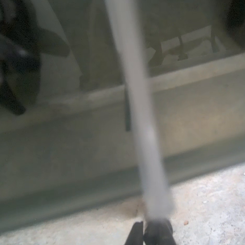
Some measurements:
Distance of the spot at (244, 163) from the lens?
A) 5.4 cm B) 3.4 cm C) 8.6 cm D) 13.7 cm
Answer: C) 8.6 cm
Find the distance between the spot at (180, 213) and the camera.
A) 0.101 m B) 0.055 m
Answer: A) 0.101 m
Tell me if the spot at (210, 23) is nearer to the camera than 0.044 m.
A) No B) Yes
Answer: A) No
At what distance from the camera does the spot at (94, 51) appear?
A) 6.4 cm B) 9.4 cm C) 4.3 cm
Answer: A) 6.4 cm
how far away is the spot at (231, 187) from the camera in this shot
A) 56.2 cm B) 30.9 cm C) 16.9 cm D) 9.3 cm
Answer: D) 9.3 cm
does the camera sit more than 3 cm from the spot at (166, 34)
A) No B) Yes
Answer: B) Yes
